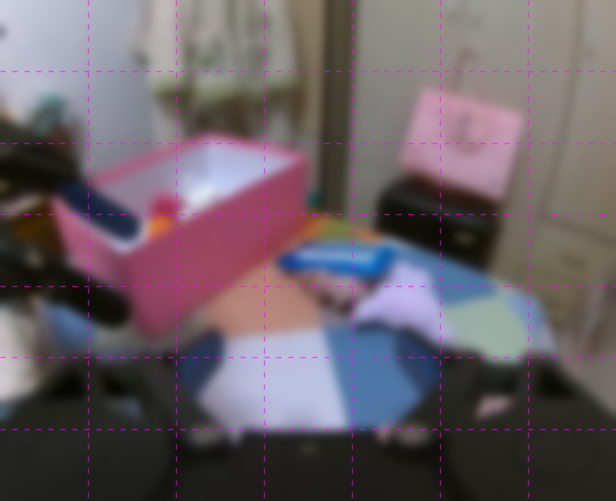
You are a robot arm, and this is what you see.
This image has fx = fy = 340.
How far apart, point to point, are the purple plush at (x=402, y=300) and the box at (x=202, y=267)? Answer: 20.6 centimetres
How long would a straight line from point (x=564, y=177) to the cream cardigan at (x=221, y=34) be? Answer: 116.3 centimetres
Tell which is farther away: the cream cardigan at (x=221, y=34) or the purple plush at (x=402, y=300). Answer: The cream cardigan
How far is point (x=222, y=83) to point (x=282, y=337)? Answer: 96.0 centimetres
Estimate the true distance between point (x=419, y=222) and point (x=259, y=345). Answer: 72.7 centimetres
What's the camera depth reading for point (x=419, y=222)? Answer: 93.9 centimetres
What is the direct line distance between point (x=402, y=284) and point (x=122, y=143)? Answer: 159.5 centimetres
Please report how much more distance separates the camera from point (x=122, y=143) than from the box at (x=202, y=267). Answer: 111.6 centimetres
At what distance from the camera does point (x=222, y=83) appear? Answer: 102.0 centimetres
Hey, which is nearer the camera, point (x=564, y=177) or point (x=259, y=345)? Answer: Point (x=259, y=345)
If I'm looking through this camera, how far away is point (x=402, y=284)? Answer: 35.2 centimetres
